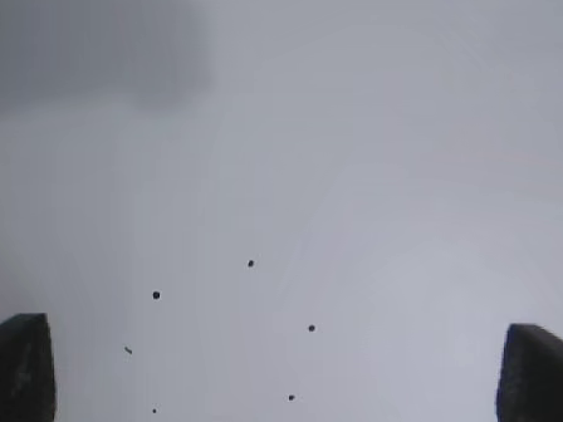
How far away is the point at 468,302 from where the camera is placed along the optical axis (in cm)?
30.8

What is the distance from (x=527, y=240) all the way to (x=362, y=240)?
7.9cm

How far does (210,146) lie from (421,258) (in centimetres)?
11.4

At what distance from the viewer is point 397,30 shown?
0.960ft

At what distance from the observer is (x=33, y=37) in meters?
0.285

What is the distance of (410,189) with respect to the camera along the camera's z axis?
301mm

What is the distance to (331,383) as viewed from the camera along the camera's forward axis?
31.1cm

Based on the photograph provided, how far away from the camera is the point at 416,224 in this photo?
303 mm

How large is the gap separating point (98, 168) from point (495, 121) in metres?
0.186

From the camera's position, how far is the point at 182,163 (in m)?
0.295

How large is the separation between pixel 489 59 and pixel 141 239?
0.599ft

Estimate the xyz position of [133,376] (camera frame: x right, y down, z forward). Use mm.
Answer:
(-71, 79, 307)

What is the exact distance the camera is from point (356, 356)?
310mm

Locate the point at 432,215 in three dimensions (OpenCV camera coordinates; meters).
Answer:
(0.072, 0.002, 0.303)

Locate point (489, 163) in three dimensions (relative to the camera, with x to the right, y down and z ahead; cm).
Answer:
(9.8, -2.2, 30.1)

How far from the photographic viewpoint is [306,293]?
30.5cm

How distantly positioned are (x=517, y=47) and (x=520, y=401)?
0.732 feet

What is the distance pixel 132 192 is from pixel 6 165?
5.8 cm
